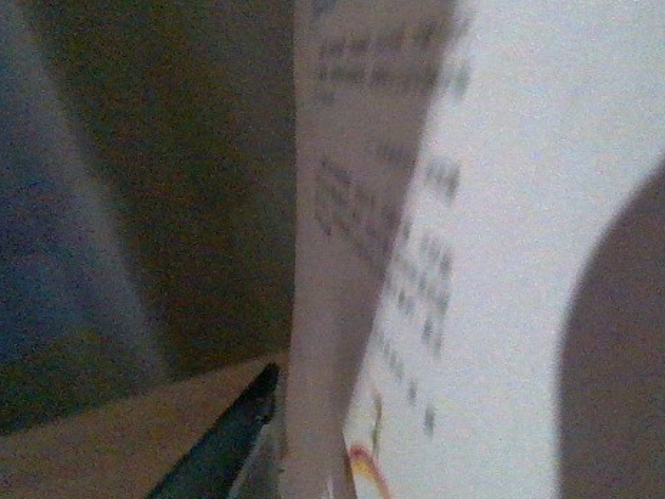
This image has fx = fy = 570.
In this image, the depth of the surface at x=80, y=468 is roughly 23.8cm.
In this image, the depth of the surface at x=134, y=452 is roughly 24.0cm.
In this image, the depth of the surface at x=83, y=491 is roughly 22.3cm.
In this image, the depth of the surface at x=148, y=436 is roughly 25.0cm.
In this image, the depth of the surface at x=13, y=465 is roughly 25.4cm.
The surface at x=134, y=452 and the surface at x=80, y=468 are 2.2cm apart.
